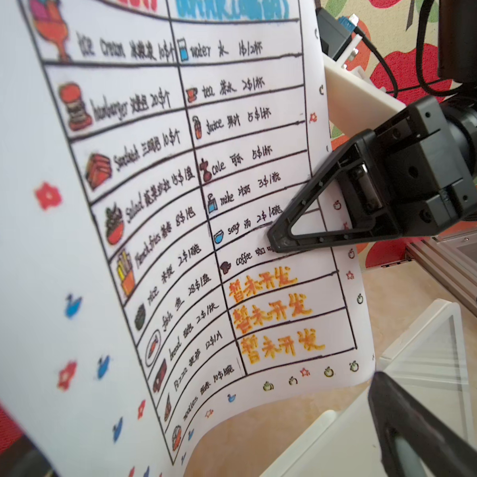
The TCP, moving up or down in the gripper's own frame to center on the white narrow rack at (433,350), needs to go 9.3 centimetres down.
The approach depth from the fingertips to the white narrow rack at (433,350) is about 9.4 centimetres.
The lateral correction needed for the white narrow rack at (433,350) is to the right.
